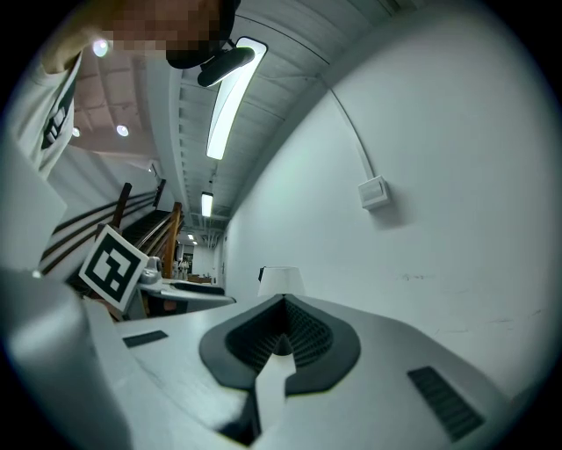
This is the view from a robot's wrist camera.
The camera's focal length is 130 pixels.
| closer to viewer the spot at pixel (379, 211) vs the spot at pixel (246, 198) | The spot at pixel (379, 211). |
| measured distance the spot at pixel (193, 159) to the spot at pixel (166, 226) | 1.254 m. |
| which nearer the spot at pixel (193, 159) or the spot at pixel (377, 310) | The spot at pixel (377, 310). |
